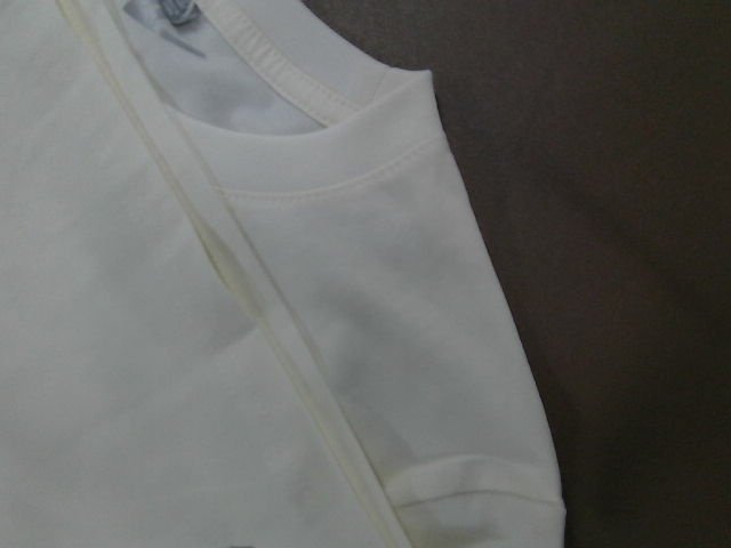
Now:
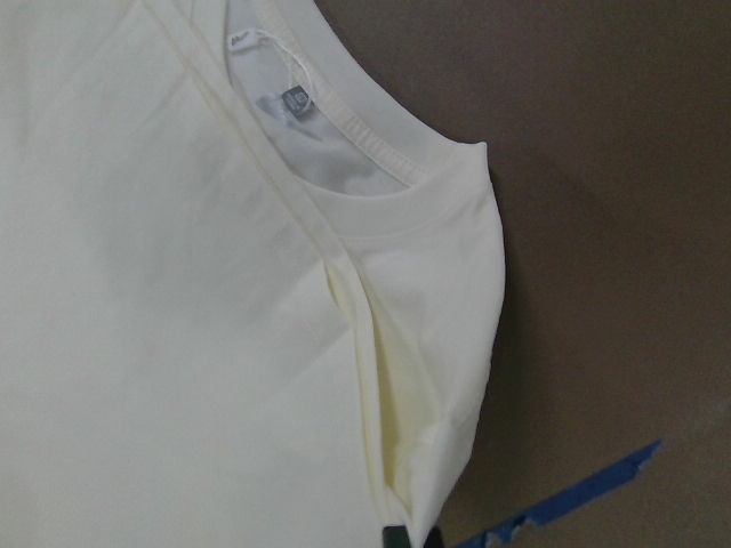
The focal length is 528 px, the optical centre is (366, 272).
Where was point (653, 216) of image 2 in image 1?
out of view
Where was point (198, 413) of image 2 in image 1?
out of view
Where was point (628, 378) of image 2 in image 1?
out of view
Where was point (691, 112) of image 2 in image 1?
out of view
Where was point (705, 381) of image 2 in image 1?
out of view
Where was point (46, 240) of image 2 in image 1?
out of view
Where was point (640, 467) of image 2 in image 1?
out of view
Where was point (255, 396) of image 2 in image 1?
out of view
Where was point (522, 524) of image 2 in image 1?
out of view
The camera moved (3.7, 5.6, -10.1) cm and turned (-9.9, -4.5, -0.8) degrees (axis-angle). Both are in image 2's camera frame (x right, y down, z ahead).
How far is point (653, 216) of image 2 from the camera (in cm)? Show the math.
Match in image 1: out of view, so can't triangulate
Depth ≈ 23.5 cm
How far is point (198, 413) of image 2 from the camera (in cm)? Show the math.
Match in image 1: out of view, so can't triangulate
Depth ≈ 32.4 cm
